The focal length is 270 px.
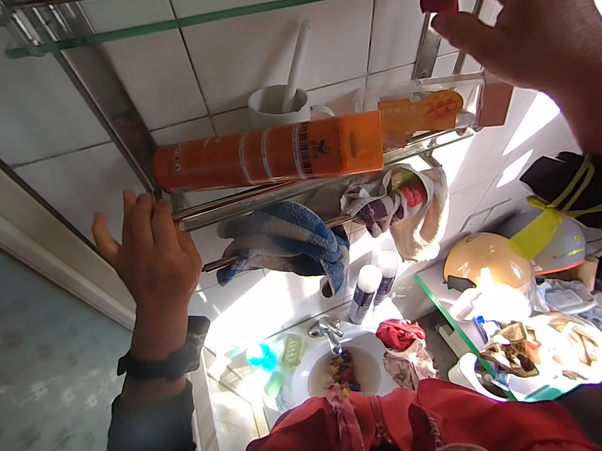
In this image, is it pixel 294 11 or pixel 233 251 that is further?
pixel 233 251

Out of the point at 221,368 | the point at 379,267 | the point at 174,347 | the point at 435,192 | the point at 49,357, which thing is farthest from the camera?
the point at 221,368

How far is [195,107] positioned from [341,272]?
1.072 ft

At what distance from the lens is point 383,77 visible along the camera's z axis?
440 mm

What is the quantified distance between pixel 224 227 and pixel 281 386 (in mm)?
710

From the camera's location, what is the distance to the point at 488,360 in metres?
0.880

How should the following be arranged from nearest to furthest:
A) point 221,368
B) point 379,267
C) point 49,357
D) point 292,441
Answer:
point 292,441
point 49,357
point 379,267
point 221,368

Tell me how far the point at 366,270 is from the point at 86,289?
2.061 ft

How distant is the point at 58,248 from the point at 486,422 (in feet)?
1.856

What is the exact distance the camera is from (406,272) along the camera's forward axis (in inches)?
43.40

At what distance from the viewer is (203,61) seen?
1.095ft

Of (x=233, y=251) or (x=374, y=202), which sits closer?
(x=233, y=251)

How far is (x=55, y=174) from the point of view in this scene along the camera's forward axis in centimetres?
35.5

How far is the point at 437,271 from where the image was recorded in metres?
1.067

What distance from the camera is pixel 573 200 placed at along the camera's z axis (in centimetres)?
23.5

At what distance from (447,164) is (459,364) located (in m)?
1.041

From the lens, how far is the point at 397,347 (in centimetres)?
92.3

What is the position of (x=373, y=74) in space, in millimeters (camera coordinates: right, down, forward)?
(114, -237, 433)

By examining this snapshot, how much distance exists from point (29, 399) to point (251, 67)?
490mm

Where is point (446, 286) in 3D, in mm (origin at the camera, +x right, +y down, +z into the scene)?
(551, 233, 1041)

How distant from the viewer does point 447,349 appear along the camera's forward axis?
1.507 meters

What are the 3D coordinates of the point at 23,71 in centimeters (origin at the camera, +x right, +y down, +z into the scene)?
(-28.2, -15.6, 28.0)

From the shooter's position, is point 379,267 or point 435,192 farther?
point 379,267
